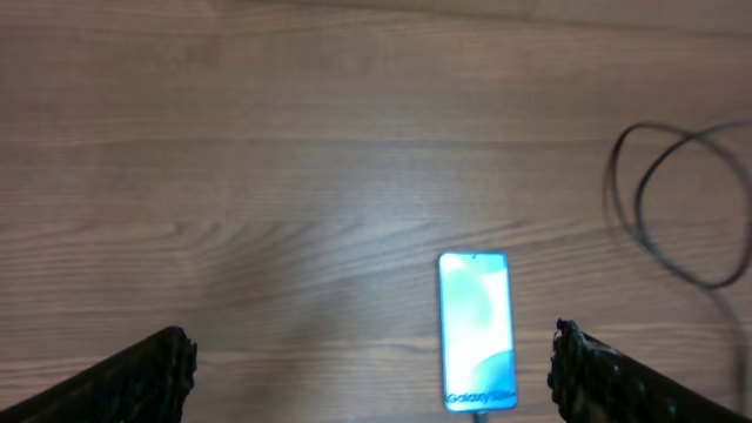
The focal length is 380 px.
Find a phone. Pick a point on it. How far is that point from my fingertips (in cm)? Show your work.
Where the fingertips would meet: at (373, 347), depth ≈ 9.5 cm
Phone: at (474, 272), depth ≈ 40.3 cm
Ahead = object depth - fingertip depth = 40.3 - 9.5 = 30.8 cm
Right of the fingertips ≈ 10.3 cm
Down from the fingertips ≈ 2.9 cm
Straight-line distance = √(ahead² + right² + down²) = √(30.8² + 10.3² + 2.9²) = 32.6 cm
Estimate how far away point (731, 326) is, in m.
0.444
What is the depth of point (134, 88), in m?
0.395
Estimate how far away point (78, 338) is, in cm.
34.8
